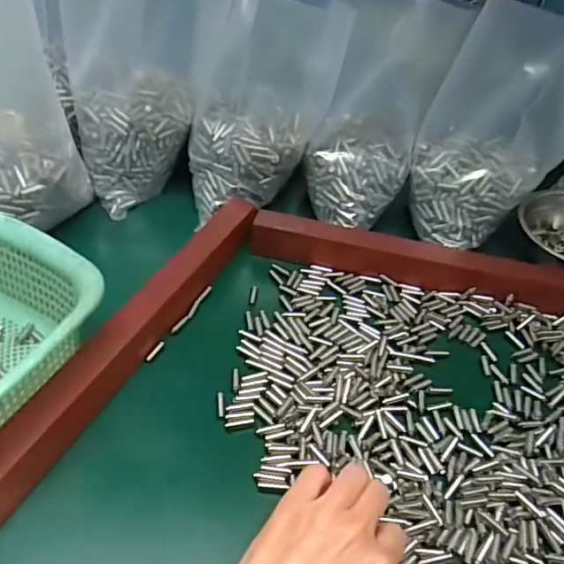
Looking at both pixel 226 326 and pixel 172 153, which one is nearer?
pixel 226 326

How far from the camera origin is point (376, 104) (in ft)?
1.636

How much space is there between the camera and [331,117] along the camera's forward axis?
50.2cm

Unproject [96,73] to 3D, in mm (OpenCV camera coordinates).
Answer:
(-177, -198, 513)

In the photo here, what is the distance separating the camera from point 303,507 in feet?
0.879

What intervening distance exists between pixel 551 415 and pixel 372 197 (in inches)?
10.05

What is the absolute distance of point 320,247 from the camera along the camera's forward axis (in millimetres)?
501

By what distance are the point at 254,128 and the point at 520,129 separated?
24.5cm

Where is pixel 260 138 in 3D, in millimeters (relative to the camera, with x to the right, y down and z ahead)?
(-21, -140, 522)

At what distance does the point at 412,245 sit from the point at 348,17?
0.692ft

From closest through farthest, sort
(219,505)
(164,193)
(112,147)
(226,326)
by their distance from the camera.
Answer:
(219,505)
(226,326)
(112,147)
(164,193)

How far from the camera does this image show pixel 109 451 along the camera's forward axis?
350mm

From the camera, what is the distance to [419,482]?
1.123 ft

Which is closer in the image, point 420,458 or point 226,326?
point 420,458

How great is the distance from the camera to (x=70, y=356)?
363mm

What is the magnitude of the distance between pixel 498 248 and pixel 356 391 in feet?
0.813

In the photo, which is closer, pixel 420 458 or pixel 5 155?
pixel 420 458

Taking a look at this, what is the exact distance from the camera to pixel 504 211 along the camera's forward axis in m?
0.517

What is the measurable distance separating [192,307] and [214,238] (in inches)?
2.59

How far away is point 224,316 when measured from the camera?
1.482 ft

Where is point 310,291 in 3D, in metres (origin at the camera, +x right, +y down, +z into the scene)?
(0.026, 0.009, 0.479)

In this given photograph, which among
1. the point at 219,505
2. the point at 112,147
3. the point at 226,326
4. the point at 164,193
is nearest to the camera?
the point at 219,505

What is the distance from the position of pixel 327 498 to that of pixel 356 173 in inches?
13.08
